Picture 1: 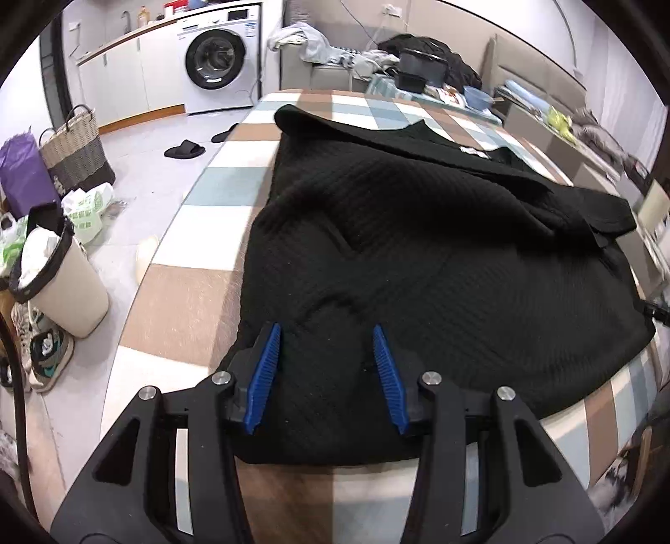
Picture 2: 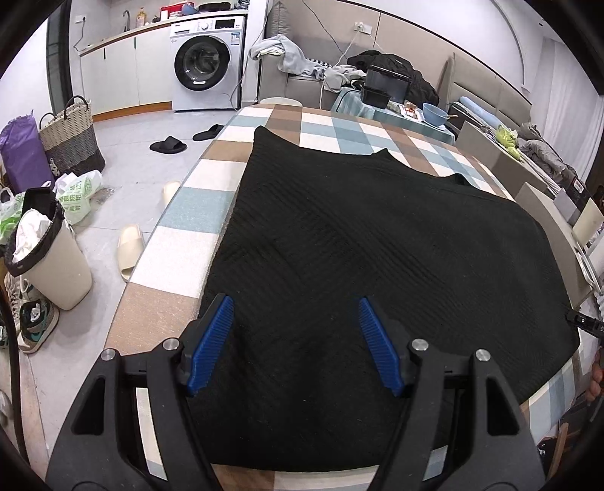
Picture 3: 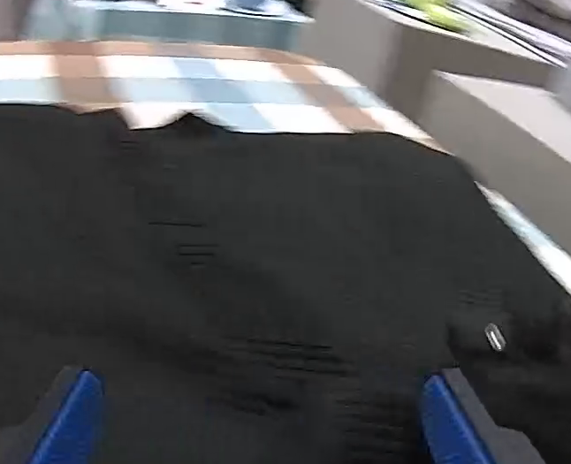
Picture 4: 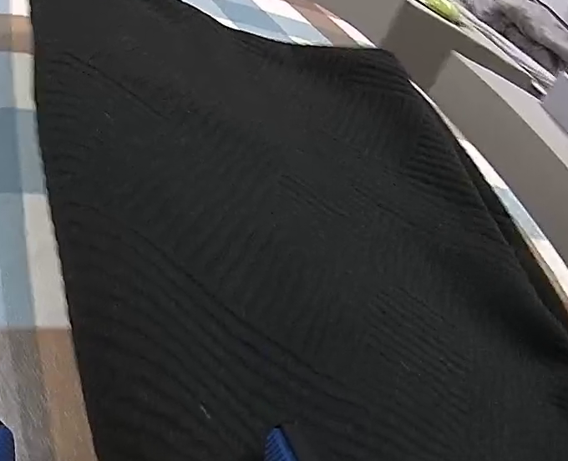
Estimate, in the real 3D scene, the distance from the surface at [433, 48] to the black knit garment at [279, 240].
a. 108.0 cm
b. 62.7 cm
a.
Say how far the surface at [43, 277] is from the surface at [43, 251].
1.4 cm
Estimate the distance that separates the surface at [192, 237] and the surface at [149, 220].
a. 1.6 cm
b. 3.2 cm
a.
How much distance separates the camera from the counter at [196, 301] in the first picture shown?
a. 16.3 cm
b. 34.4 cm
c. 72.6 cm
a.
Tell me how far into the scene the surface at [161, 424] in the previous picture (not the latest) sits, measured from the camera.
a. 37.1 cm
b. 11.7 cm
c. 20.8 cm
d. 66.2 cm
c.
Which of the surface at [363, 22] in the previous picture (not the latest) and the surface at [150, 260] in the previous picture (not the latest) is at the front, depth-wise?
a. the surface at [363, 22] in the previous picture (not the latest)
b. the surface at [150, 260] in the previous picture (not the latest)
b.
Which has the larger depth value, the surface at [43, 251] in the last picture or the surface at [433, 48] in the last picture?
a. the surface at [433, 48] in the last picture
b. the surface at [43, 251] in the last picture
a.
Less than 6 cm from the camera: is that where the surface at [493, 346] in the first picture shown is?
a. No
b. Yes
a.
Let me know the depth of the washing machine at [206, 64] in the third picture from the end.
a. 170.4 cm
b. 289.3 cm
a.
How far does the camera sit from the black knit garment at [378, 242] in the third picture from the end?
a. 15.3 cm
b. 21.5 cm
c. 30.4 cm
b.
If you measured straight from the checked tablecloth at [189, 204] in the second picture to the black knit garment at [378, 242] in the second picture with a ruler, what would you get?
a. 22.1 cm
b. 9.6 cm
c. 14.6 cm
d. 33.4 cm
a.
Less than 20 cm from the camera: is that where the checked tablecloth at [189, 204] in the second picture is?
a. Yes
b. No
b.
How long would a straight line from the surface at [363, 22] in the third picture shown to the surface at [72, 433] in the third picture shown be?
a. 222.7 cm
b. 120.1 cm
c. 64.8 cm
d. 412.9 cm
b.
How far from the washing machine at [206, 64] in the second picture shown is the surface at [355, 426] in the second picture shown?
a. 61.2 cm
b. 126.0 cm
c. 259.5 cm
c.
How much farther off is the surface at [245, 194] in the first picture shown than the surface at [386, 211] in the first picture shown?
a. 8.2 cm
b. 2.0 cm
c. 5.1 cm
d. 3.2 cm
a.
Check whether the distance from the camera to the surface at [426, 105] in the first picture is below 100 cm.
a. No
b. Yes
b.
